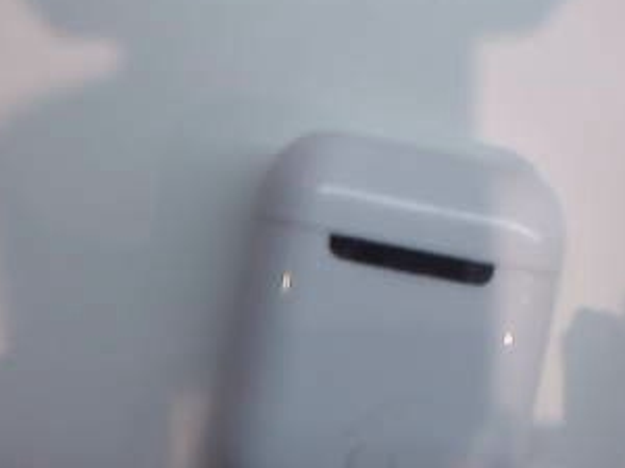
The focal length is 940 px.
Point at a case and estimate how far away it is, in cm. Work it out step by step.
Position in the image: (392, 338)
Endpoints: (231, 317), (541, 371)
Apparent size = √((541 − 231)² + (371 − 317)²) = 315 px
True size ≈ 4.3 cm
Distance = focal length × true size ÷ apparent size = 940 × 4.3 ÷ 315 = 12.8 cm
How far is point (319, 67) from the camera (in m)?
0.145
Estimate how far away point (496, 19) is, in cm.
14.6
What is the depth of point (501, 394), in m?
0.125
